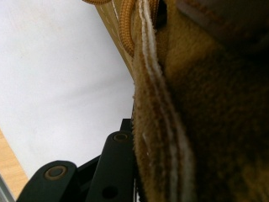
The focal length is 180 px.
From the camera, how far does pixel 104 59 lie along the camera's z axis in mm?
173

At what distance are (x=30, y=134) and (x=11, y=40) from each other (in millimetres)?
93

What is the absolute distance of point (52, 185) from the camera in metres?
0.062

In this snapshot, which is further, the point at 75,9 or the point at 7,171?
the point at 7,171

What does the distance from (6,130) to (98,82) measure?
11.0 centimetres

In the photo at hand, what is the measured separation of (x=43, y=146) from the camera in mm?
199

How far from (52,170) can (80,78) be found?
12.2cm

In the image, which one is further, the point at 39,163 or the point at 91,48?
the point at 39,163

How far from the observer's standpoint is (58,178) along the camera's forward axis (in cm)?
6.5

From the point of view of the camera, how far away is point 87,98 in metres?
0.183

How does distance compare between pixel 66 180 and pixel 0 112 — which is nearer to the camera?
pixel 66 180

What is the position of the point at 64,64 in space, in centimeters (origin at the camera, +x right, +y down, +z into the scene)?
(-6.6, -3.5, 17.7)

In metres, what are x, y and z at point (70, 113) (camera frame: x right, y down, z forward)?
(-0.064, 0.013, 0.189)

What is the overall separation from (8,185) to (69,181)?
22.4 cm

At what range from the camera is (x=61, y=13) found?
16.7 cm

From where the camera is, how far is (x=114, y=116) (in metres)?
0.186

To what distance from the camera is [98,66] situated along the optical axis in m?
0.175

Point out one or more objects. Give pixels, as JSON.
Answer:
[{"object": "collar wall", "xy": [168, 126]}]
